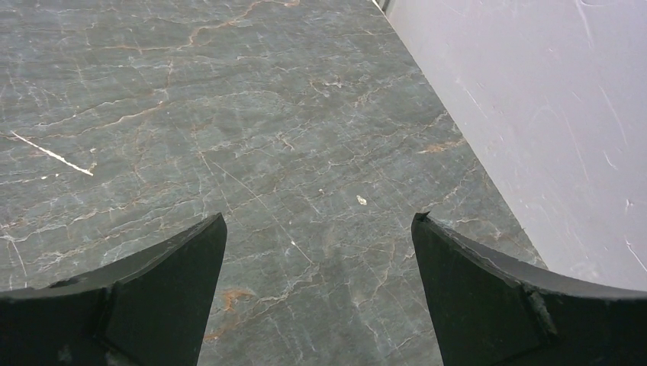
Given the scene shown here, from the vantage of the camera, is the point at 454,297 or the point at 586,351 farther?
the point at 454,297

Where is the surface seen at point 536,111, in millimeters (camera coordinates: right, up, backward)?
(210, 71, -320)

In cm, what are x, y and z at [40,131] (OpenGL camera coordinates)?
(-20.6, 3.9, -23.9)

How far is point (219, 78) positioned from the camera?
0.32 m

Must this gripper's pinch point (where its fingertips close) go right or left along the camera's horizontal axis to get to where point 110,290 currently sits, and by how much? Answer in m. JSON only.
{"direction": "left", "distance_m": 0.043}

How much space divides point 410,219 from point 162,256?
0.21 metres

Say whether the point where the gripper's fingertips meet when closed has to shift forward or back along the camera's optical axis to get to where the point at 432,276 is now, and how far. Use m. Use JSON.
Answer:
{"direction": "back", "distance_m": 0.026}

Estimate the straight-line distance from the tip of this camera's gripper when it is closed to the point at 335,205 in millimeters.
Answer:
114

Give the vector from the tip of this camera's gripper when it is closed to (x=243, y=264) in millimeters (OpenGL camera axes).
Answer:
(-50, -36, -68)

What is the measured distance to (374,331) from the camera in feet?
0.70

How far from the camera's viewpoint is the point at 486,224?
0.29 meters

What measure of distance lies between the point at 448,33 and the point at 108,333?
18.42 inches

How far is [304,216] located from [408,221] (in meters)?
0.09

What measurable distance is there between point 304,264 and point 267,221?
1.62 inches

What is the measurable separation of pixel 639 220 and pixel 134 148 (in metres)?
0.39

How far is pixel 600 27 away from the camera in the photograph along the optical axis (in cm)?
26.6

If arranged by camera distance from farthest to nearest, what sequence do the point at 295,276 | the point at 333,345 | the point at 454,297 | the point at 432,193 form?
the point at 432,193, the point at 295,276, the point at 333,345, the point at 454,297

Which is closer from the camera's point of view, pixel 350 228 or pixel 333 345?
pixel 333 345

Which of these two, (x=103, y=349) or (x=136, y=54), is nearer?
(x=103, y=349)

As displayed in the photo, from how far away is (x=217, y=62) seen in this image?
1.090 ft

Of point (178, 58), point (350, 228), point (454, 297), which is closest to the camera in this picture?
point (454, 297)

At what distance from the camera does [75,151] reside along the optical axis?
237 mm

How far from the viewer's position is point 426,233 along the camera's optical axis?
13.0cm

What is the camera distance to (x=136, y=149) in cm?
25.0

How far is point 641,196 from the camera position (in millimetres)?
249

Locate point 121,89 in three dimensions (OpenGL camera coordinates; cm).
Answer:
(-17.2, 8.1, -28.1)

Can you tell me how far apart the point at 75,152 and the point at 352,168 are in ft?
0.70
